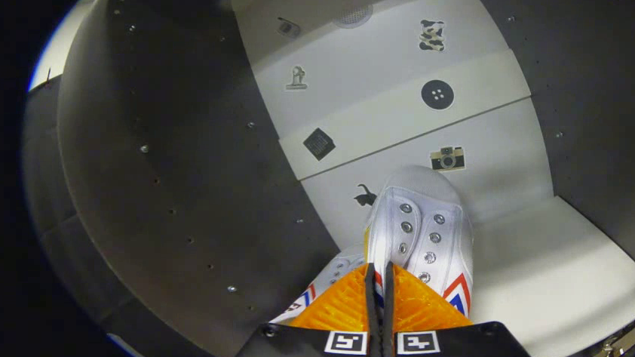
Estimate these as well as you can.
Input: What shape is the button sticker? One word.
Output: Round
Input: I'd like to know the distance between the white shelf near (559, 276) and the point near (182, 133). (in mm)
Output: About 392 mm
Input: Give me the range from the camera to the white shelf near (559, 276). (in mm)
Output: About 119 mm
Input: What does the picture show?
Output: A gripper with orange fingers is at a pair of white sneakers, beside a white surface with small stickers and dark panels on either side.
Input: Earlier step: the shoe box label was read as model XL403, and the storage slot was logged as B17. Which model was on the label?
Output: The label read model XL403.
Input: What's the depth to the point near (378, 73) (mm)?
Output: About 269 mm
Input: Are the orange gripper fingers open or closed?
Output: Closed or nearly closed
